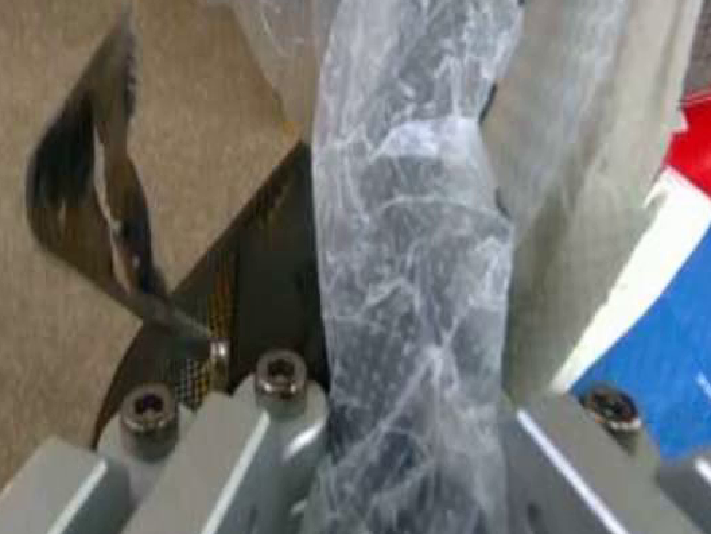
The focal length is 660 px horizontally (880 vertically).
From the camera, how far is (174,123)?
0.560 metres

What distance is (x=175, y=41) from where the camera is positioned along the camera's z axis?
598 millimetres

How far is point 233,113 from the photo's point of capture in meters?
0.595

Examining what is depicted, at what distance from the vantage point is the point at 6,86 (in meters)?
0.495

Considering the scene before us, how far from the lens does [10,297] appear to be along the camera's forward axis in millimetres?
435

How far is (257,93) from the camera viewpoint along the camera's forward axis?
2.032 feet
